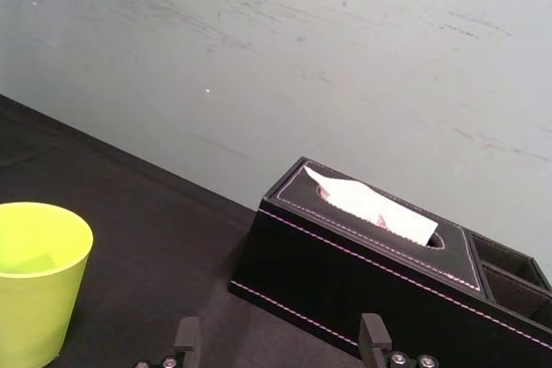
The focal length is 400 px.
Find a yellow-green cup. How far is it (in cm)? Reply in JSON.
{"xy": [21, 253], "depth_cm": 22.8}
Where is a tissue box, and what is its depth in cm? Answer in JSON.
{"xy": [464, 300], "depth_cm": 26.8}
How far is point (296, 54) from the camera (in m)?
0.641
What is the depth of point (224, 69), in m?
0.689
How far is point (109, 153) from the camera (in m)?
0.480
